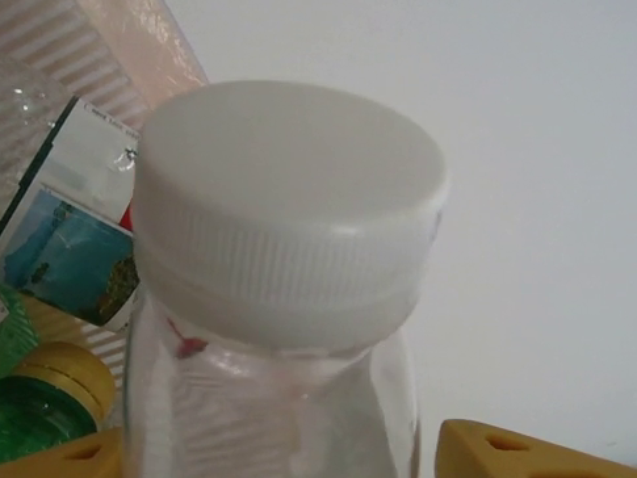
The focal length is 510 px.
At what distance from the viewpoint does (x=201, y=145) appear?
0.230 ft

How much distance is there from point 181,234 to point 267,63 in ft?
1.130

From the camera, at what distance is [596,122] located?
17.18 inches

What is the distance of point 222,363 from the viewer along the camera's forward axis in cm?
7.1

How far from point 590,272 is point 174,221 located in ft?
1.865

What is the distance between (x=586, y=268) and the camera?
54.2 cm

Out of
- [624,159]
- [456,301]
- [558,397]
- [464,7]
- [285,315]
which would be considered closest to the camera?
[285,315]

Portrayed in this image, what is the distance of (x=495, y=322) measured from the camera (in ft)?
1.918

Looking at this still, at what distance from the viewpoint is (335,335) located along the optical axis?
6.6 cm

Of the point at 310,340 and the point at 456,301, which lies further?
the point at 456,301

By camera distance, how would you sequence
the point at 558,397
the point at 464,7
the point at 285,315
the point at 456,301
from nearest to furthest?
1. the point at 285,315
2. the point at 464,7
3. the point at 456,301
4. the point at 558,397

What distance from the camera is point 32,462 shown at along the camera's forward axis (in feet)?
0.239

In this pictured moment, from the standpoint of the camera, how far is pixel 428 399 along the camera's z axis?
67.0cm

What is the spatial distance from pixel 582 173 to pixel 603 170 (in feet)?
0.060

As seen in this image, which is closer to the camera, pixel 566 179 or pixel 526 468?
pixel 526 468

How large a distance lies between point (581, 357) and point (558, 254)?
0.188 metres

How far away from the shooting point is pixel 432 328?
0.583 meters

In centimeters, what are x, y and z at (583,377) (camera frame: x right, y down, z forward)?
(33.7, 17.7, 66.3)

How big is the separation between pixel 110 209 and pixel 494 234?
0.425m

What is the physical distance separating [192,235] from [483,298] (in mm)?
535

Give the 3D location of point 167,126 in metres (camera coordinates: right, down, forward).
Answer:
(-0.022, -0.016, 0.073)

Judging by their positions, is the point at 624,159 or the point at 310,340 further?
the point at 624,159

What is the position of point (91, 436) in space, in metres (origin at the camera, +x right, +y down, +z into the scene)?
(-0.038, 0.033, 0.082)
